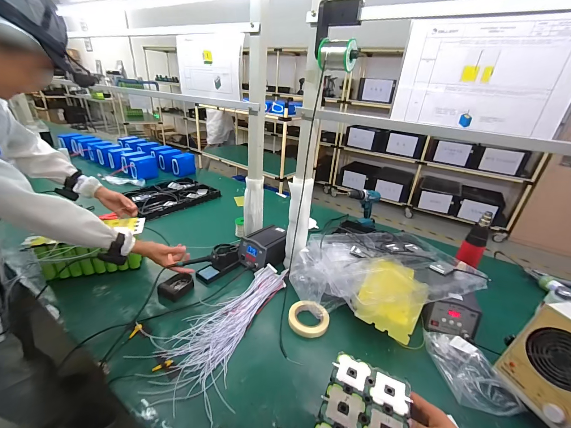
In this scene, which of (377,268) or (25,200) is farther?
(377,268)

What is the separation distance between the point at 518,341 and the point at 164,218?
1.354 m

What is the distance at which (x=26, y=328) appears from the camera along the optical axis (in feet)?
3.240

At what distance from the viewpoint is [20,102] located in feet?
5.777

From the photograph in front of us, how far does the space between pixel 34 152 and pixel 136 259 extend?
1.597ft

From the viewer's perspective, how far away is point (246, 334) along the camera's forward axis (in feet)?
2.270

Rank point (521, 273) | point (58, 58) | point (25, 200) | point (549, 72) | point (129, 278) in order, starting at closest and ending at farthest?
point (549, 72) < point (25, 200) < point (58, 58) < point (129, 278) < point (521, 273)

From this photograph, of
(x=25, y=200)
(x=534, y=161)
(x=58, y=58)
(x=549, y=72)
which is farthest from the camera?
(x=534, y=161)

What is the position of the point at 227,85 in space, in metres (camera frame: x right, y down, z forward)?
(-0.193, -0.424, 0.851)

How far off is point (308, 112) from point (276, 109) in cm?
133.7

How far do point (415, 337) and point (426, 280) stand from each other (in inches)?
8.31

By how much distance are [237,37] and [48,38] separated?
18.17 inches

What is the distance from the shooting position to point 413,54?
0.546 metres

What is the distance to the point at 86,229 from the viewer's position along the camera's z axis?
2.154ft

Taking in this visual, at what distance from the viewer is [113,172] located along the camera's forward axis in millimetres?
1681

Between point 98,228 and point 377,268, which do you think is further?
point 377,268

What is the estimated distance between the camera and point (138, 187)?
149.5cm

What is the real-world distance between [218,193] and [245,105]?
73.2 cm

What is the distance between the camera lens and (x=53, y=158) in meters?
0.898

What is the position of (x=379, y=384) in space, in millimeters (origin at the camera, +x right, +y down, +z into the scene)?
(172, 313, 472)

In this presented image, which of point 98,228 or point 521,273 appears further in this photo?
point 521,273

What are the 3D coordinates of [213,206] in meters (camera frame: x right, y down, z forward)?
(-0.411, -0.040, 1.480)

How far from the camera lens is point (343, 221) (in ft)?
3.806
